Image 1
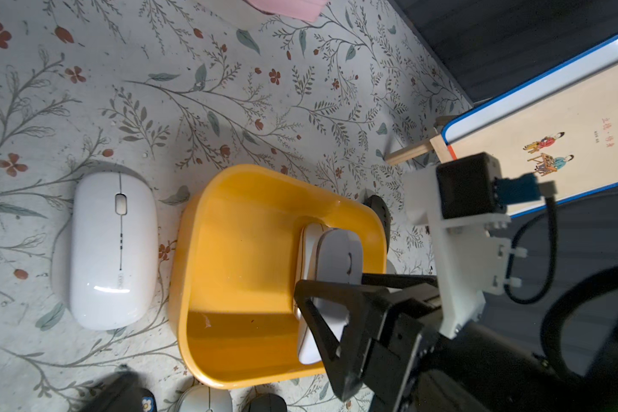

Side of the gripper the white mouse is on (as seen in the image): left
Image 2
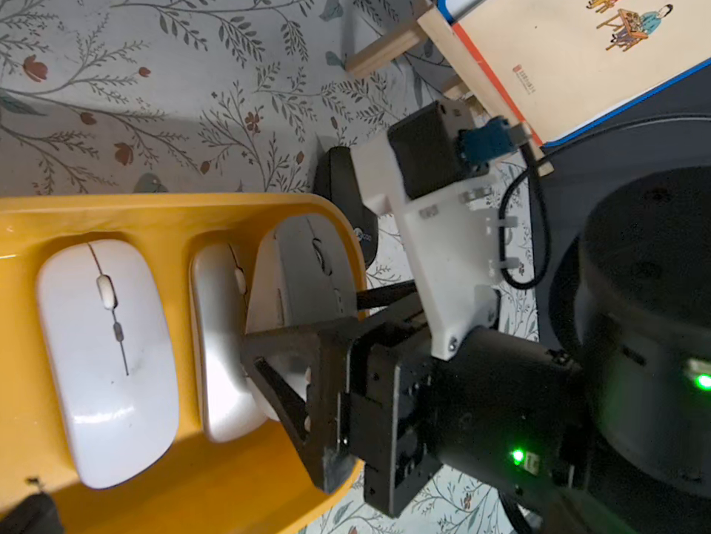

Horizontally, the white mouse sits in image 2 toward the left.
